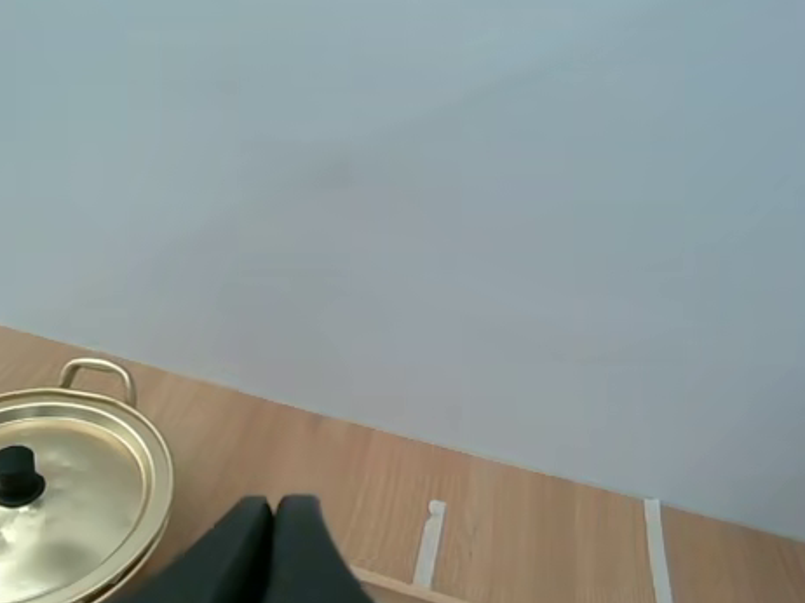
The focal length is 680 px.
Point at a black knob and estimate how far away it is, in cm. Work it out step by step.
Location: (20, 483)
Edges: (13, 445), (20, 506)
Apparent span = √((20 - 13)² + (506 - 445)²) = 61 px
True span ≈ 3.3 cm
Depth = focal length × true span / apparent span = 680 × 3.3 / 61 = 36.8 cm
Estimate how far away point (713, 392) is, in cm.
46.0
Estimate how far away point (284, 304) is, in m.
0.507
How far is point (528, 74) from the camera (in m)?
0.370
